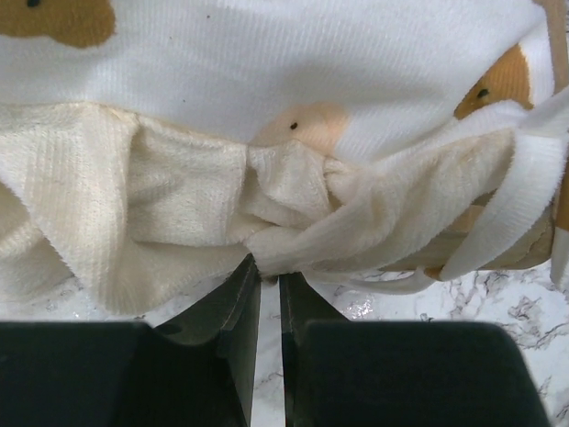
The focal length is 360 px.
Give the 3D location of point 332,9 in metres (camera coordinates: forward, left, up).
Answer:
(0.085, -0.011, 0.048)

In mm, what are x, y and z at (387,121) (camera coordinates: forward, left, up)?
(103, -30, 26)

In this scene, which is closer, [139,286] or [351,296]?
[139,286]

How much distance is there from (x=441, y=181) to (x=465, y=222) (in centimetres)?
2.7

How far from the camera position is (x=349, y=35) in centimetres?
8.8

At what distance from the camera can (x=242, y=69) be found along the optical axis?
0.305 feet

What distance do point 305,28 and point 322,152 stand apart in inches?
1.51

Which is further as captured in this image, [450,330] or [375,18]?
[375,18]

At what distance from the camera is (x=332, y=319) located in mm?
80

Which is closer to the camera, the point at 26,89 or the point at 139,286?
the point at 26,89

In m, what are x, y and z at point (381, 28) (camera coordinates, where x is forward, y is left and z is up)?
(0.088, -0.024, 0.046)

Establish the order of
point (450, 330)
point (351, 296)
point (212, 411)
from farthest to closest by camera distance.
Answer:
point (351, 296) > point (212, 411) > point (450, 330)

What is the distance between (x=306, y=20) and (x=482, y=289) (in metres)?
0.280

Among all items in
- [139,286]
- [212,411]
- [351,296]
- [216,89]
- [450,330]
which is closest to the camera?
[450,330]

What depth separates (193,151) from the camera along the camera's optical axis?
114 mm

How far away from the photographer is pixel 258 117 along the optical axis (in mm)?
105

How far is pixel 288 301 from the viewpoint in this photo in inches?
3.69

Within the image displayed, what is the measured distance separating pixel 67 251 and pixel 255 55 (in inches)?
3.05

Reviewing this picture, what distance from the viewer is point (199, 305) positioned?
91 mm

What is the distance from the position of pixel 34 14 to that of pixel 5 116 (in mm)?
36

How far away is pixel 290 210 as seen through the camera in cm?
12.4

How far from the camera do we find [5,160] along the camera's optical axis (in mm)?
103

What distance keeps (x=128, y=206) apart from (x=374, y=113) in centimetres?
8.4
